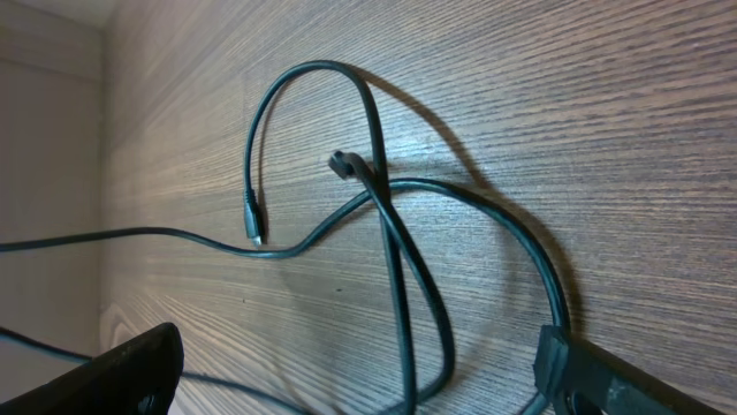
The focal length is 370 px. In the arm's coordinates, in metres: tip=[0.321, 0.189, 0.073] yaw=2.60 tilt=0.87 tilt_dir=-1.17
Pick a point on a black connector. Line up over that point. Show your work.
Black connector: at (251, 211)
Going straight down, the gripper lands at: (506, 296)
Offset right in the image ≈ -0.205 m
Offset up in the image ≈ 0.038 m
Image right, in the arm's axes = (cos(yaw), sin(yaw)) = (cos(2.60), sin(2.60)) = (-0.857, 0.516)
Image up, in the arm's axes = (-sin(yaw), cos(yaw)) = (-0.516, -0.857)
Move = offset right · image right + offset up · image up = -0.205 · (-0.857, 0.516) + 0.038 · (-0.516, -0.857) = (0.156, -0.138) m
New position = tip + move = (0.321, 0.189) + (0.156, -0.138) = (0.477, 0.051) m
Distance to move = √(0.156² + (-0.138)²) = 0.208 m
Lined up before moving (within 0.02 m)? 0.208 ≥ 0.02, so no
